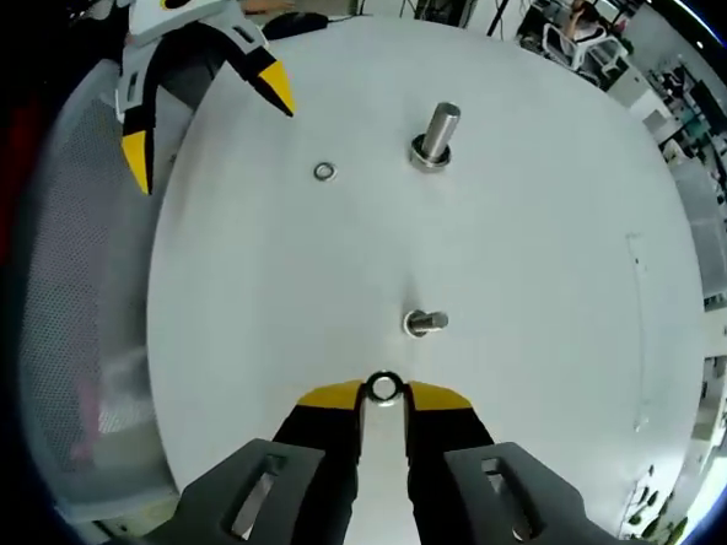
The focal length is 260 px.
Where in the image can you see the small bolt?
(425, 322)

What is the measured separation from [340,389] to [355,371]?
0.08 metres

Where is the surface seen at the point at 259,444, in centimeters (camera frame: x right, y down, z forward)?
(-3.1, 5.1, 6.0)

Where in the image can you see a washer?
(375, 387)

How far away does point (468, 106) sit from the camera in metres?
0.25

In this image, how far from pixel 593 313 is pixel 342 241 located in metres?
0.27

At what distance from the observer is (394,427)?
0.17m

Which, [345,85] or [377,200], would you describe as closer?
[377,200]

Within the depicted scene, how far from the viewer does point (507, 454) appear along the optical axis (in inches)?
2.07

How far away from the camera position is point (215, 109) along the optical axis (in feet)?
0.76

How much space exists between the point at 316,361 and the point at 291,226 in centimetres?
10.4

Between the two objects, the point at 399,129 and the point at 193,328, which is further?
the point at 399,129

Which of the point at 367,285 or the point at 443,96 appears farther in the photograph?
the point at 443,96

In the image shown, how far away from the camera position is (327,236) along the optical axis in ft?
0.65

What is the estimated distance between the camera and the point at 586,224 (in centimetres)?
22.0

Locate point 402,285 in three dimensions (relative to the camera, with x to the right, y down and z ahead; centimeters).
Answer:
(2.9, 1.0, 19.1)

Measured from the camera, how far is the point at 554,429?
0.17 m

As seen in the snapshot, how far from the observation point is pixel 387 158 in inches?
8.58

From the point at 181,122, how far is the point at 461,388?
0.40m
